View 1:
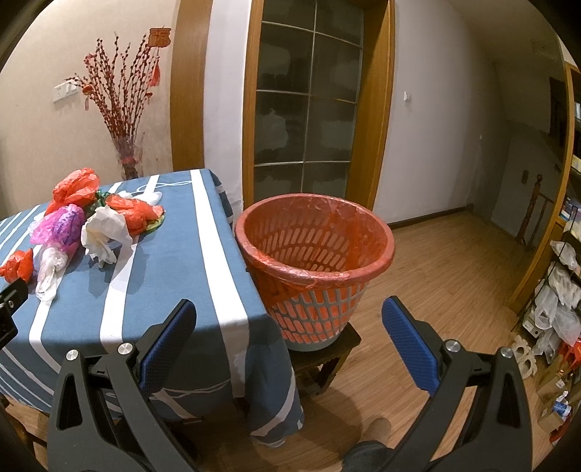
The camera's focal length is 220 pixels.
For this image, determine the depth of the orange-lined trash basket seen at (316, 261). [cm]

56.9 cm

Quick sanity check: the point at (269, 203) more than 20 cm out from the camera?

yes

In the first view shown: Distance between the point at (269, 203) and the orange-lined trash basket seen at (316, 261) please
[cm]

20.2 cm

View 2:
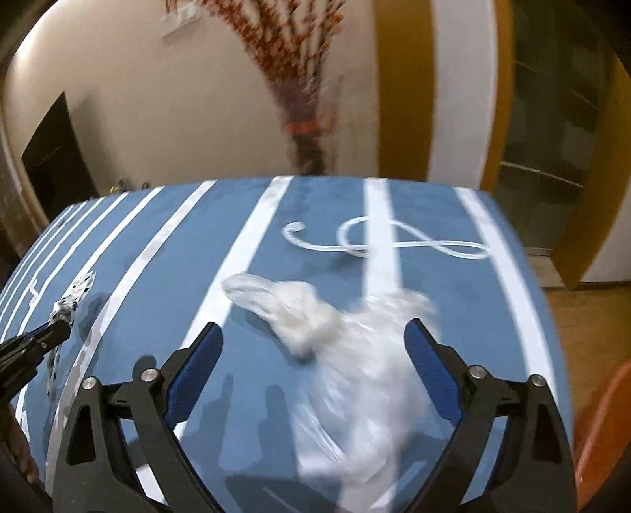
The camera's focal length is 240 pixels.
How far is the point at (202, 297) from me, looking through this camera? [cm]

19.5 cm

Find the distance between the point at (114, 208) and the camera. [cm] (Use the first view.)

26.9 cm

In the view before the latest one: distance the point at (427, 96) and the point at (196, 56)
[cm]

179.7 cm

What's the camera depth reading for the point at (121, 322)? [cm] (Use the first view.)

16.7 cm

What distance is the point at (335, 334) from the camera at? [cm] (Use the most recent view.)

14.3 cm

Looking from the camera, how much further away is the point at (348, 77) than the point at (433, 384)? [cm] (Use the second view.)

45.2 cm

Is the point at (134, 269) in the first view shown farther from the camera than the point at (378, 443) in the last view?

yes

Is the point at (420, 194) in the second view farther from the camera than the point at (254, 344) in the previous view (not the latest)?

yes

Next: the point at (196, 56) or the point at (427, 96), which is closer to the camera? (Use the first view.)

the point at (196, 56)

